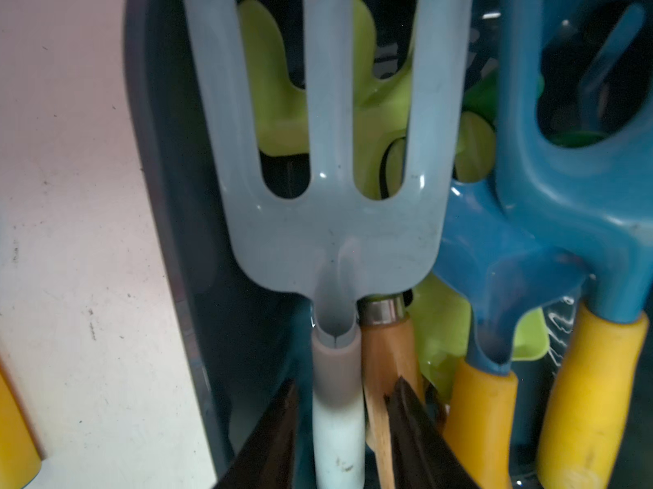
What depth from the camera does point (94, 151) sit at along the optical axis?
135mm

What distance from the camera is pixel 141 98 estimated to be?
62 millimetres

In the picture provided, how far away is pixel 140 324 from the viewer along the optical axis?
6.06 inches

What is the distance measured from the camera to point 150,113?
0.207 feet

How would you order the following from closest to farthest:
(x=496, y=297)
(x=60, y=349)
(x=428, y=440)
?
(x=428, y=440)
(x=496, y=297)
(x=60, y=349)

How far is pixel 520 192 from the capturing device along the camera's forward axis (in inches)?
2.97

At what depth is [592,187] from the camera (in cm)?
6.9

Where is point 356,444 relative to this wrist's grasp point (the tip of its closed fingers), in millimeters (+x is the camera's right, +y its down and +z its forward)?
(6, 24, 12)

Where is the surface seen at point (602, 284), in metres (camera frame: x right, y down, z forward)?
(0.085, 0.012, 0.080)

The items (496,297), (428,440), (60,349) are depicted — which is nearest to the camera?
(428,440)

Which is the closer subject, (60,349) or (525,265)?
(525,265)

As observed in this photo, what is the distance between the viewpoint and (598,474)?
106mm

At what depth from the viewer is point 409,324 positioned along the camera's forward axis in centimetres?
9.5

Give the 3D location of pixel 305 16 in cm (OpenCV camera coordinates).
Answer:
(-0.5, -4.8, 6.1)

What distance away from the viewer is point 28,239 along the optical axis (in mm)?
149

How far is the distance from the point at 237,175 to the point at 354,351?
6.2cm

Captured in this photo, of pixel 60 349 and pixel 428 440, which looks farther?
pixel 60 349

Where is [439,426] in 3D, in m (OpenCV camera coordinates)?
(0.045, 0.067, 0.106)

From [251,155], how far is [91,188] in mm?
115

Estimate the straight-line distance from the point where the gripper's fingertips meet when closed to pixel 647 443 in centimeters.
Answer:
12.3

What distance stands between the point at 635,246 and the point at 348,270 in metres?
0.078

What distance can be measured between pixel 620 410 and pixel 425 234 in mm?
100

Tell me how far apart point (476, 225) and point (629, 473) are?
0.412 feet

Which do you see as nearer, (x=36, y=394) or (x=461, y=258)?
(x=461, y=258)

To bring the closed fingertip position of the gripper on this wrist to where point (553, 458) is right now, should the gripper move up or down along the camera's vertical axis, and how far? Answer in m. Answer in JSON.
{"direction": "down", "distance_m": 0.039}

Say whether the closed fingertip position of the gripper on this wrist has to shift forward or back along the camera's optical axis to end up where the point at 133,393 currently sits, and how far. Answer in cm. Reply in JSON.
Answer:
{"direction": "forward", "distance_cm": 7.0}

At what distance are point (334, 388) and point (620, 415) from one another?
0.106m
